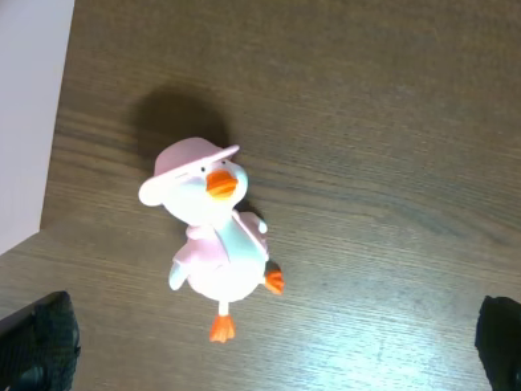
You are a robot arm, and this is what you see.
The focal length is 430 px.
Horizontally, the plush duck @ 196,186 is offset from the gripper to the left.
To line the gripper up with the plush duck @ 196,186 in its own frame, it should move 0.05 m to the left and 0.05 m down.
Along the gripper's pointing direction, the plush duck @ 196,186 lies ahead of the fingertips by 0.15 m.
